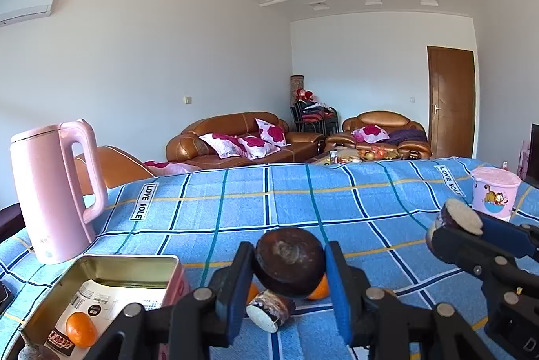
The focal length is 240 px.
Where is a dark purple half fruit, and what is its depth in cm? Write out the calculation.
Pixel: (289, 261)
Edges: (289, 226), (289, 298)
Span in pixels = 298 − 226 = 72 px
Actual span ≈ 3.5 cm
Depth = focal length × actual span ÷ span in pixels = 240 × 3.5 ÷ 72 = 11.7 cm
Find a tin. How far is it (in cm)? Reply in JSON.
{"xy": [100, 267], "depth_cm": 21.1}
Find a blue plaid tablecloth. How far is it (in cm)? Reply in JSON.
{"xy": [288, 202], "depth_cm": 39.4}
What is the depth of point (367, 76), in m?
3.77
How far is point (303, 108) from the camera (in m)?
3.98
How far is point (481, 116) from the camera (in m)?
3.01
